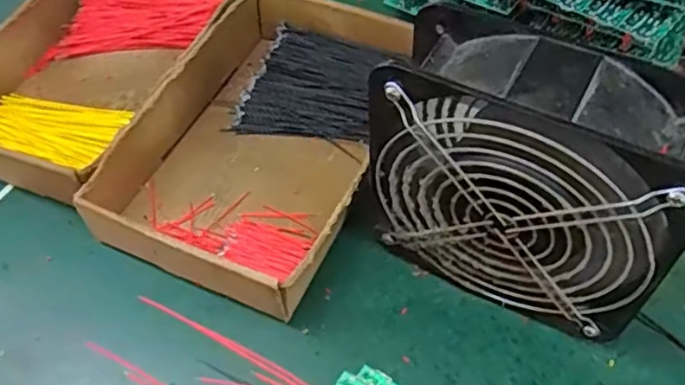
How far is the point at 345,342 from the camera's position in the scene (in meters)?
0.361

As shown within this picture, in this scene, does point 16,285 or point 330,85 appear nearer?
point 16,285

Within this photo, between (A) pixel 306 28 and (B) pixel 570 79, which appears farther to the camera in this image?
(A) pixel 306 28

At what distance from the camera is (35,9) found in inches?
19.60

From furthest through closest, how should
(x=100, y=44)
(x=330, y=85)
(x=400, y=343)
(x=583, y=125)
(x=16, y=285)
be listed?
(x=100, y=44), (x=330, y=85), (x=16, y=285), (x=400, y=343), (x=583, y=125)

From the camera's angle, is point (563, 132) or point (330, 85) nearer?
point (563, 132)

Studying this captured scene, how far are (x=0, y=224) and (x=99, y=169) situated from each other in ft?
0.316

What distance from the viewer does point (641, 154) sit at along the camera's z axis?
0.246 meters

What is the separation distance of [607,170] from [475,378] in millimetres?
148

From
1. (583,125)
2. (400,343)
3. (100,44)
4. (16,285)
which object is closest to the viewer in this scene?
(583,125)

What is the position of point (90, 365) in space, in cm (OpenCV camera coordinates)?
(-15.1, 10.4, 37.4)

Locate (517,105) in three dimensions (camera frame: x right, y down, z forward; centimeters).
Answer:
(7.1, -3.6, 25.9)

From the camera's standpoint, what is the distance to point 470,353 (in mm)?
354

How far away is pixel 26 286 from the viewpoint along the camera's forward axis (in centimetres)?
40.0

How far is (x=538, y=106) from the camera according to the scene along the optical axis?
257 mm

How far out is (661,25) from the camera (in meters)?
0.404

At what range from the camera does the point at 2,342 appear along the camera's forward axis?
1.238ft

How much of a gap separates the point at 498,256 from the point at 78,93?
34.3cm

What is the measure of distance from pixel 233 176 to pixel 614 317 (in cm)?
25.3

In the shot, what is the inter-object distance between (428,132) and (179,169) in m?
0.213

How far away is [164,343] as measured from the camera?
1.211 feet

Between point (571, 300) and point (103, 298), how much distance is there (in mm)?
277

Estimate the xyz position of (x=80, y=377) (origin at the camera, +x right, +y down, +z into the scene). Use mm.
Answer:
(-156, 110, 372)
